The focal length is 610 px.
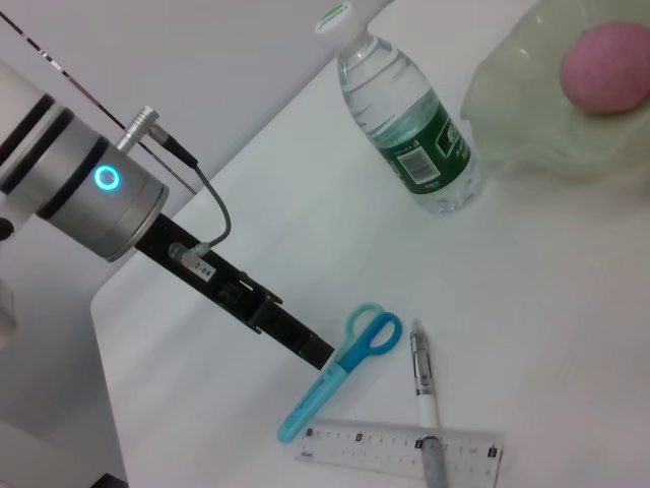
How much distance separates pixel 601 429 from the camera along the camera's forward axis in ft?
1.04

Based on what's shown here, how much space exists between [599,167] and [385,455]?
242mm

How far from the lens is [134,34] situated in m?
0.76

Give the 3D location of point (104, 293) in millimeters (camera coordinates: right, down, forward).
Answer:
(-300, 63, 815)

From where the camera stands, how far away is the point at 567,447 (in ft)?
1.06

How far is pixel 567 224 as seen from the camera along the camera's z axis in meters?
0.42

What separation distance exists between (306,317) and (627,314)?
25.8 cm

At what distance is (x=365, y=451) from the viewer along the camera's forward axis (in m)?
0.40

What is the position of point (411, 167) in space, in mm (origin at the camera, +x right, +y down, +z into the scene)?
(61, -59, 467)

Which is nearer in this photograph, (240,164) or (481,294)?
(481,294)

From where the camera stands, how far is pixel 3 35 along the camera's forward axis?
69.7 cm

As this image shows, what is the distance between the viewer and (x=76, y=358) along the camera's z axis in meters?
0.86

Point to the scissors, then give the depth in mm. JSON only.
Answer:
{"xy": [340, 371], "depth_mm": 446}

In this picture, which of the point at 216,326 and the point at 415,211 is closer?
the point at 415,211

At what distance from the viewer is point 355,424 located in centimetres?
41.6

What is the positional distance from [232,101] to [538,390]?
61.3 centimetres

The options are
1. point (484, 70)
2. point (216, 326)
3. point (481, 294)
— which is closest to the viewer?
point (481, 294)

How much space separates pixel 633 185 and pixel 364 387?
0.23 m
